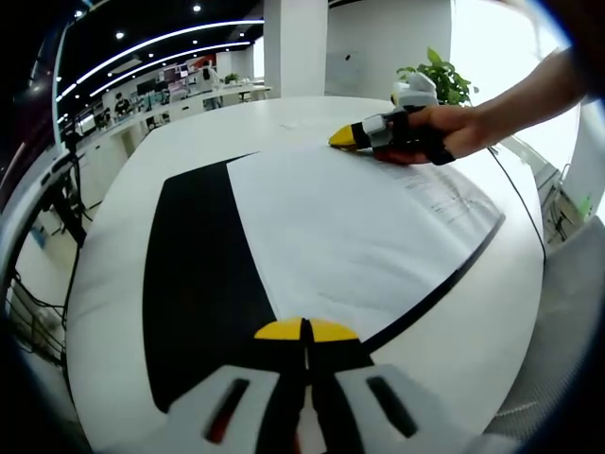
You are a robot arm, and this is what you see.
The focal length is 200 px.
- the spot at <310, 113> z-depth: 55.8 cm
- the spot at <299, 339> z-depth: 8.6 cm
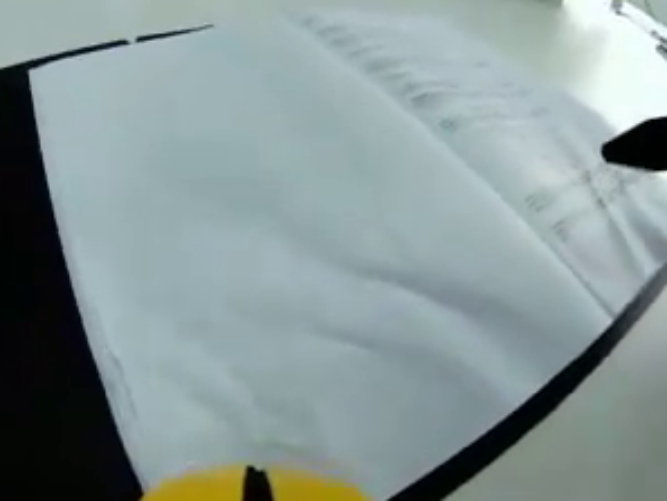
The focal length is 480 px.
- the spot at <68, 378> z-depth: 12.4 cm
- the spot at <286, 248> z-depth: 17.5 cm
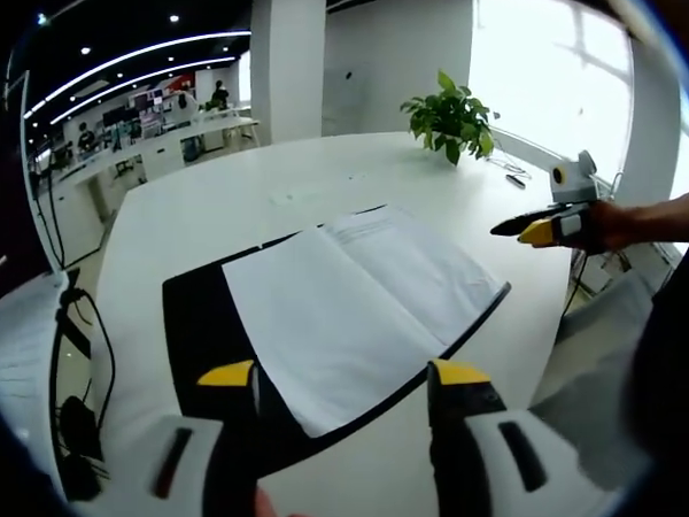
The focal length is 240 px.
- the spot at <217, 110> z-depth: 392.9 cm
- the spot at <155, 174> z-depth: 157.8 cm
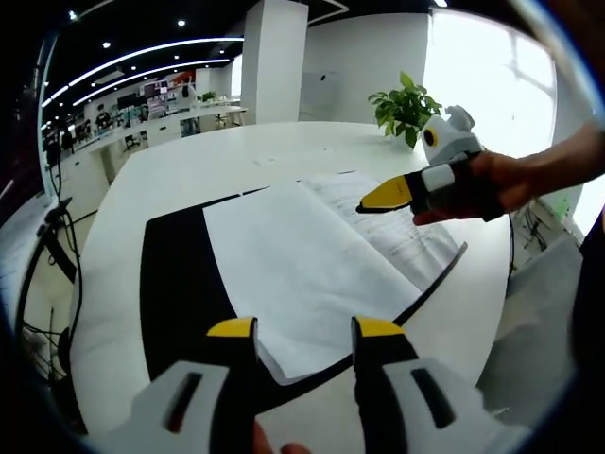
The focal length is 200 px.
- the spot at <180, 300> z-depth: 17.3 cm
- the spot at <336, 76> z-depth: 246.5 cm
